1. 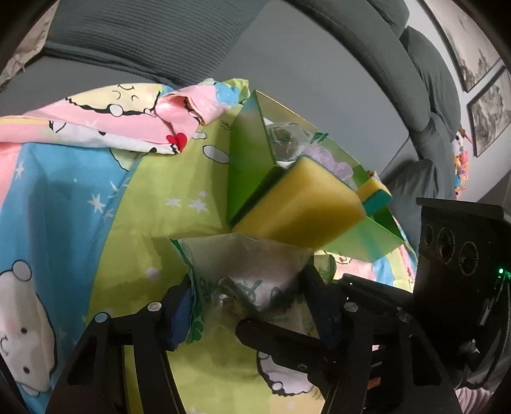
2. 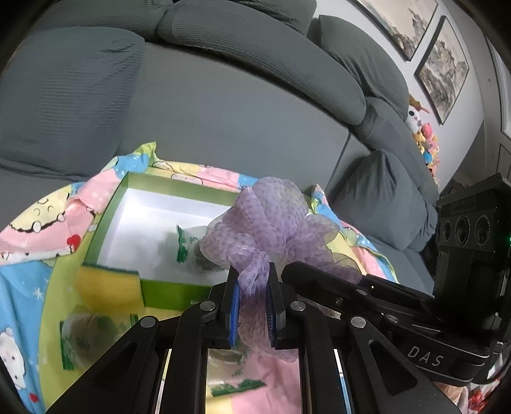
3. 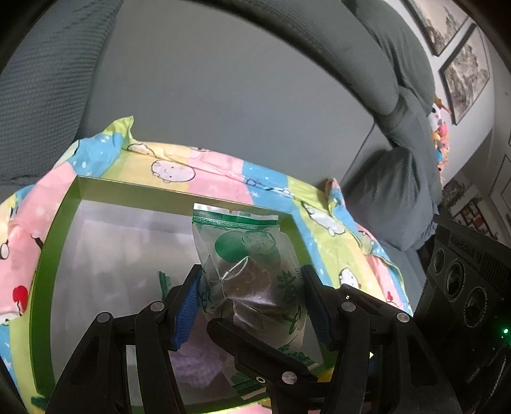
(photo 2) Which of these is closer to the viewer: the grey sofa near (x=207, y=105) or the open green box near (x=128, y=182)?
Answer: open green box
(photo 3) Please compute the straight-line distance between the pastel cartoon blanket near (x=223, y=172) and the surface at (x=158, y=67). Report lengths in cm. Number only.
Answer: 25.1
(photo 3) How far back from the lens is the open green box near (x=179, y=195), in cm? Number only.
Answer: 19.5
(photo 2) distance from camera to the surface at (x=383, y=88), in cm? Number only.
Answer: 53.9
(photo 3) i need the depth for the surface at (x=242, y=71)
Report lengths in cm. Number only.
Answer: 30.8
